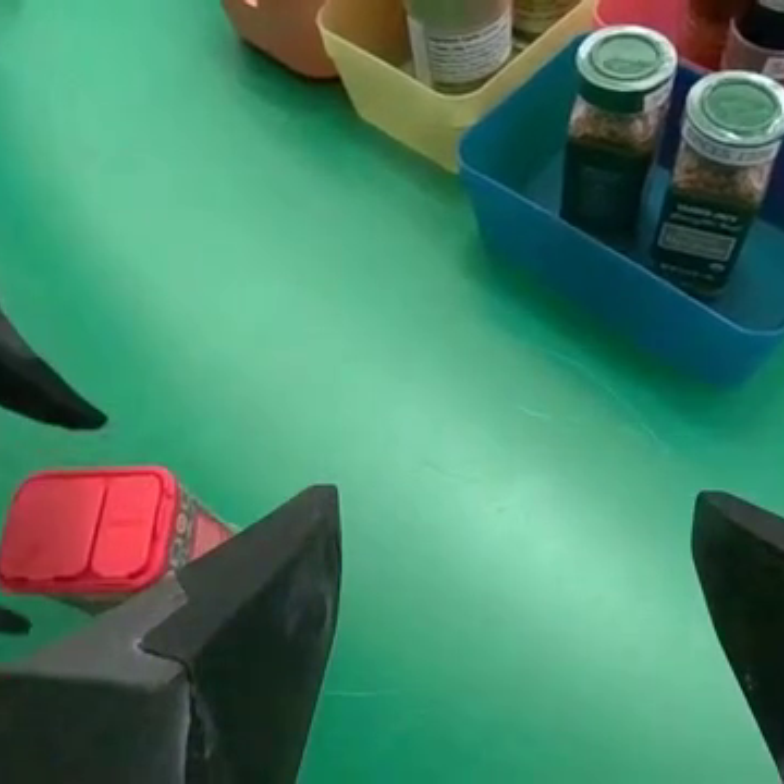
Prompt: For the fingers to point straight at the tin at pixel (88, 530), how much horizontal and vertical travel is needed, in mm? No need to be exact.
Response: It needs 149 mm to the left and 83 mm down.

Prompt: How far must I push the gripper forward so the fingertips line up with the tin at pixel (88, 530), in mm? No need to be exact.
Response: Still 131 mm.

